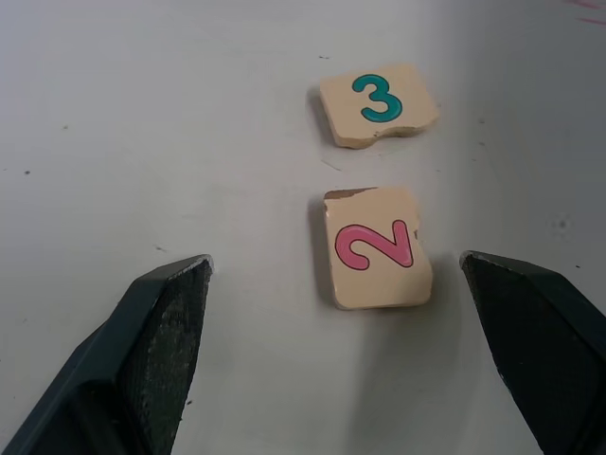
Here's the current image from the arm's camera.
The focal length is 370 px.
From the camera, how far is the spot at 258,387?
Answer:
8.9 centimeters
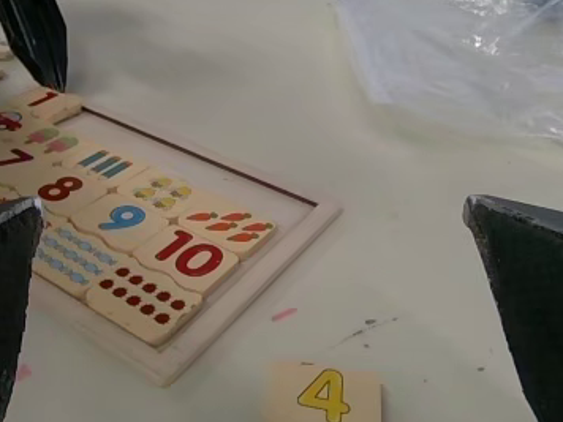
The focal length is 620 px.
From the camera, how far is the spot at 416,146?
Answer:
34.8 centimeters
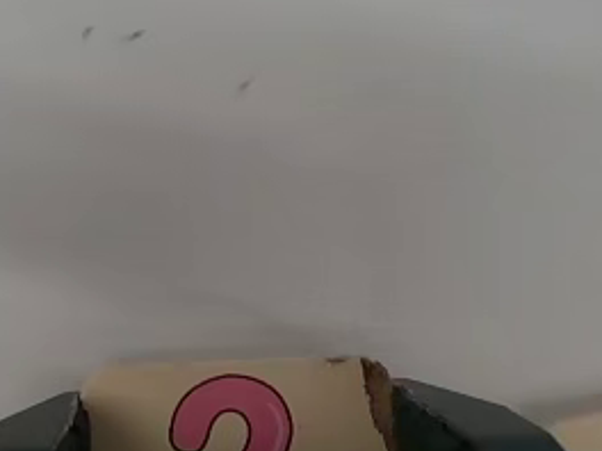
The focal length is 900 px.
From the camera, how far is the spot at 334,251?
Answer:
12.4 centimeters
